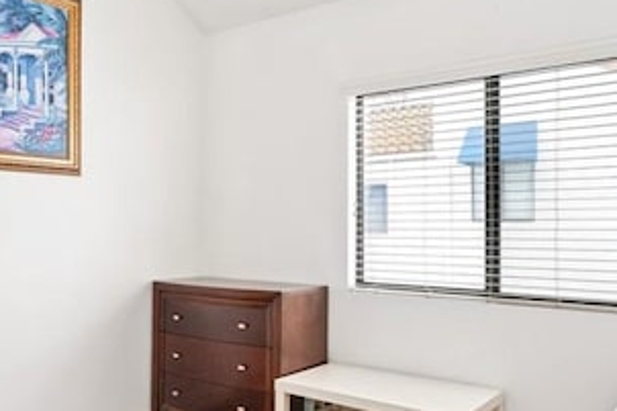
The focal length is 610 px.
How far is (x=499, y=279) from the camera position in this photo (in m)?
3.04

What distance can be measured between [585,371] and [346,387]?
40.3 inches

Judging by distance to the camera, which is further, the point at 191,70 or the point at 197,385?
the point at 191,70

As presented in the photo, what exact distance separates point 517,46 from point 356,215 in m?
1.15

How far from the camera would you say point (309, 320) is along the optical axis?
3276 millimetres

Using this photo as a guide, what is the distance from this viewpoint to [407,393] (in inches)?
109

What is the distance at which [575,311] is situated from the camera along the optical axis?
2.77 meters

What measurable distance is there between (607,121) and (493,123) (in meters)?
0.48

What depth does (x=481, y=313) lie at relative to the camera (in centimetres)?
297

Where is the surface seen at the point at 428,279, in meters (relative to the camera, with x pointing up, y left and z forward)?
(-0.39, -0.61, 3.24)

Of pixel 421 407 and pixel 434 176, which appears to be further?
pixel 434 176

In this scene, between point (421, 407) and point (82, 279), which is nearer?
point (421, 407)

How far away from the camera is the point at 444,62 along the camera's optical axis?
314cm

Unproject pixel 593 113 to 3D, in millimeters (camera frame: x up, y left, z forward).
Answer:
(388, -1216, 2831)

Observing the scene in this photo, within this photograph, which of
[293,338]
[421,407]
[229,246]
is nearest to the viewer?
[421,407]

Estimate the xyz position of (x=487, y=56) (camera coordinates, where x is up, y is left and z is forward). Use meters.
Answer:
(0.69, -0.82, 3.02)

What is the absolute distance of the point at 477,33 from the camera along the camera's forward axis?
306 cm

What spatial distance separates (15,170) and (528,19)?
2479 mm

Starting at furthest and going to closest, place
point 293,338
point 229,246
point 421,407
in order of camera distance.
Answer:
point 229,246
point 293,338
point 421,407

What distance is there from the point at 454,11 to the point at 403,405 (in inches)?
74.1

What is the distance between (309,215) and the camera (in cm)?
354

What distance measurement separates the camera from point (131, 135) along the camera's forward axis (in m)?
3.47

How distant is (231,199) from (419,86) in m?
1.34
